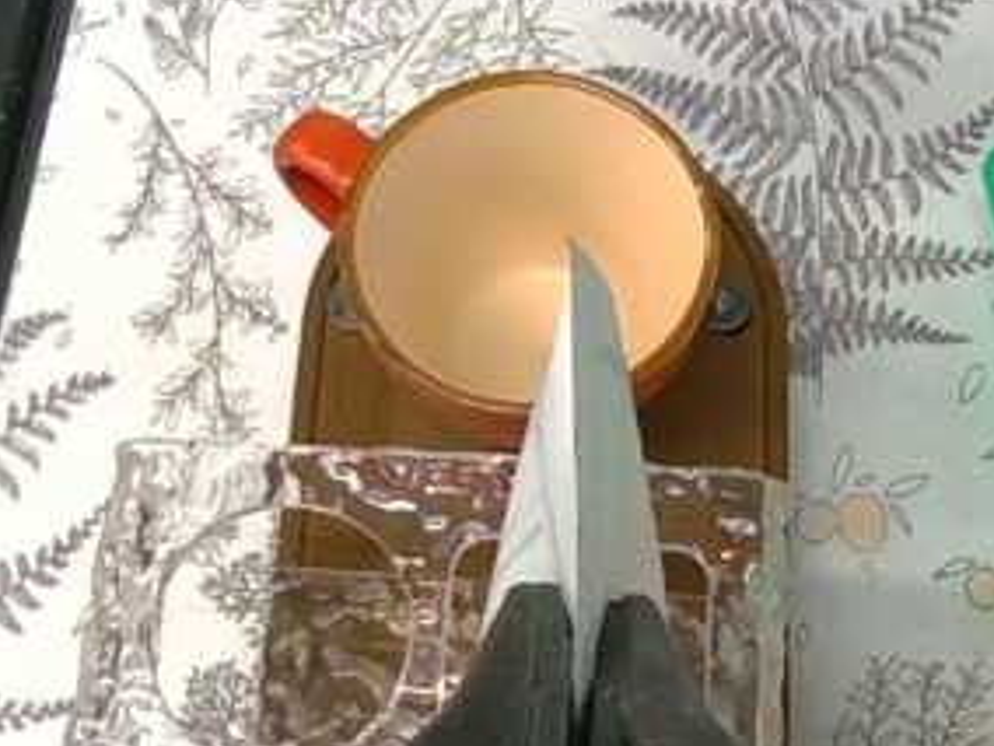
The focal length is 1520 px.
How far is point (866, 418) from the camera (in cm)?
33.3
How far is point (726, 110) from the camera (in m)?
0.359
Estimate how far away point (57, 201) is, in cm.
35.4
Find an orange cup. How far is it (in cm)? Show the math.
Pixel: (523, 166)
Edges: (352, 299), (703, 179)
Span in the image = sqrt((703 - 352)^2 + (299 - 179)^2) = 371 px
True span ≈ 6.4 cm
Distance from the camera = focal length * true span / span in the image = 1520 * 6.4 / 371 = 26.2 cm
